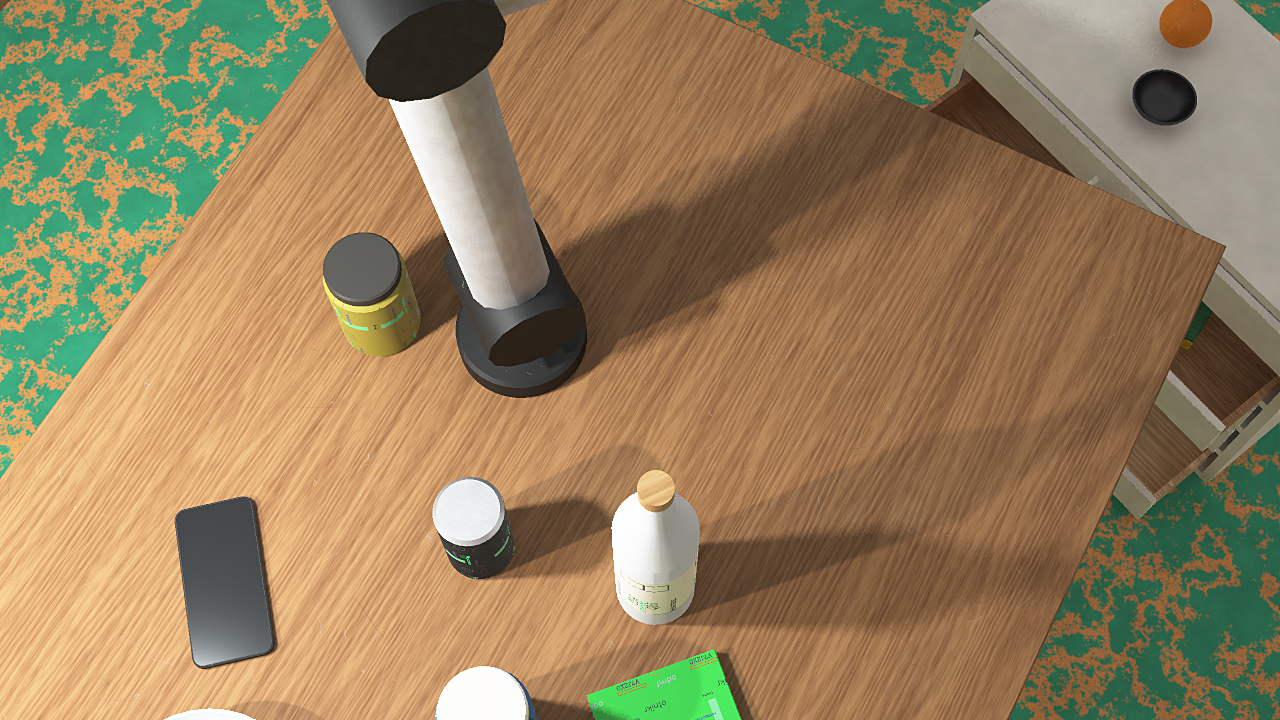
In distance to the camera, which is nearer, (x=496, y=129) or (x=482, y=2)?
(x=482, y=2)

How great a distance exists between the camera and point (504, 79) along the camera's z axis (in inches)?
70.86

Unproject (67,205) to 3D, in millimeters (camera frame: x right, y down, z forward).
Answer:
(-932, -252, 2656)

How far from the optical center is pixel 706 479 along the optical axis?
161.8 cm

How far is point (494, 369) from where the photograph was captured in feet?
5.34

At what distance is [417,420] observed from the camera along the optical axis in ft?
5.40

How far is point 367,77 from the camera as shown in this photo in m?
1.07

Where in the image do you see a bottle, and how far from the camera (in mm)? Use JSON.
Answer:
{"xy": [655, 551], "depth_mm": 1371}

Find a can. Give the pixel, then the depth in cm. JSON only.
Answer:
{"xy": [474, 527], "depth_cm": 147.4}

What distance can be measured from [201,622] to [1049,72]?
1.31 metres

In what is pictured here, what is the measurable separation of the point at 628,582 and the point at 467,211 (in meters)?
0.37

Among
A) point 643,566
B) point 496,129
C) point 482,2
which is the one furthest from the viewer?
point 643,566

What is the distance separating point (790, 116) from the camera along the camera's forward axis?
1.78m

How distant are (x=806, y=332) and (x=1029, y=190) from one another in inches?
11.61

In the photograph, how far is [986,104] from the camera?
2.37m

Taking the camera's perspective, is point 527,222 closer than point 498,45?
No

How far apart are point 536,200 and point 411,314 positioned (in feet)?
0.66

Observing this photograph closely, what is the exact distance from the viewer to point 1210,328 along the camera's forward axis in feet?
7.32

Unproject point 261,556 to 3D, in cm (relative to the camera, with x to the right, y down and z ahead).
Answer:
(-36.8, 19.1, 158.6)
